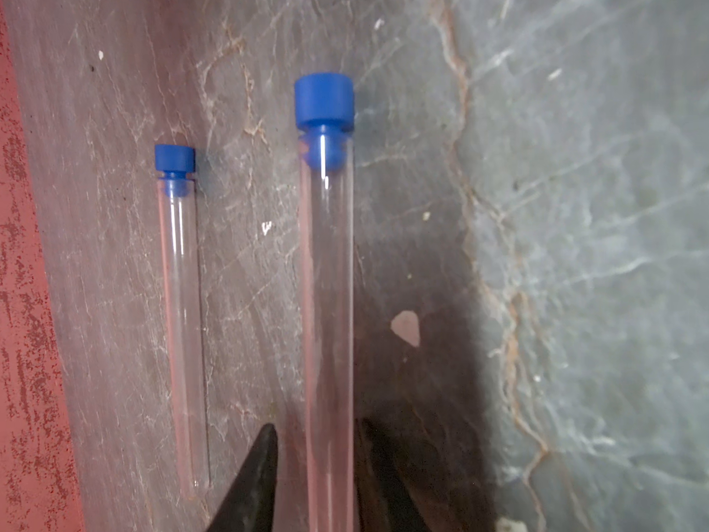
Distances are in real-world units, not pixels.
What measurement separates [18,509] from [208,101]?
0.532 m

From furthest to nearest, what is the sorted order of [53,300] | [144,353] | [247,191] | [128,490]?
[53,300], [128,490], [144,353], [247,191]

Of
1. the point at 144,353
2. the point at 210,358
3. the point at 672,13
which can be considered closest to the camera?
the point at 672,13

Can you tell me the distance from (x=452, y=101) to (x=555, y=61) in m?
0.019

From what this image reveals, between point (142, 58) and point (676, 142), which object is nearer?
point (676, 142)

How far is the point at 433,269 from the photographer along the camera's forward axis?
8.1 cm

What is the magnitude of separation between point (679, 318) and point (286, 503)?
0.134 m

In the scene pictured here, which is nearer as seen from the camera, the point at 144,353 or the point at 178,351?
the point at 178,351

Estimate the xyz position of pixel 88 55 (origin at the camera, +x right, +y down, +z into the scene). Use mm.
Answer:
(-185, -137, 195)

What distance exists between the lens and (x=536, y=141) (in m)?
0.067

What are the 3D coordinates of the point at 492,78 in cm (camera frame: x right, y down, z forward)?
(2.8, -3.7, 6.9)

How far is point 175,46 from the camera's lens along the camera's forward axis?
0.134m

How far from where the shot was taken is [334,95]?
78 mm

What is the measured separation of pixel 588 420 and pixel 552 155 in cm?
4.9

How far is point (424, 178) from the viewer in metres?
0.080

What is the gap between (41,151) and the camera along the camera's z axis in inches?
11.65

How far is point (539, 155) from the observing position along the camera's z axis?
6.7cm

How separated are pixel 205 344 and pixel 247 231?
65mm

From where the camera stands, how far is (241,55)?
0.110 meters

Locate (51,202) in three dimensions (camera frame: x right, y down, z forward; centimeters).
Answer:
(-32.3, -6.3, 29.7)

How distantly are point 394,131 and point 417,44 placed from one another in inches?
0.74

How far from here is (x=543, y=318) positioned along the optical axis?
7.0cm

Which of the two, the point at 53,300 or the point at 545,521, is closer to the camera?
the point at 545,521
